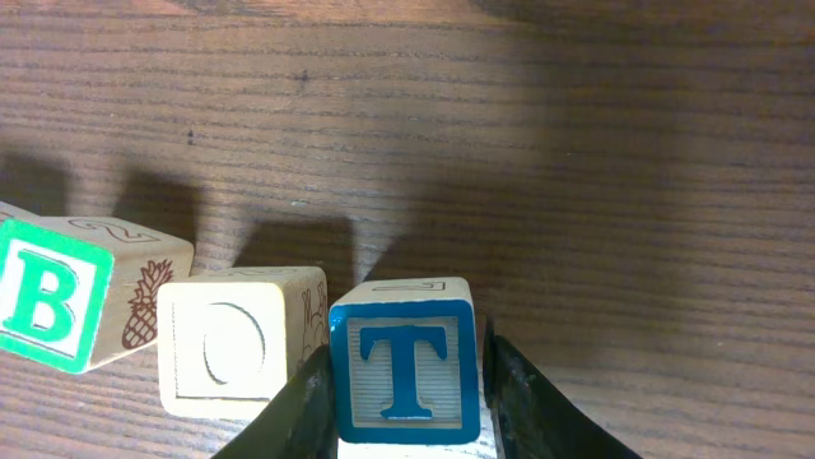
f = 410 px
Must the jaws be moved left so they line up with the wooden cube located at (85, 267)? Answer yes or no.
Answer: Yes.
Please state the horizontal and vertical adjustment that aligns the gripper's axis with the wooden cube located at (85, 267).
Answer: 2.8 inches left, 1.0 inches up.
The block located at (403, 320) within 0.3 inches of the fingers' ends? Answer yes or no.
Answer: No.
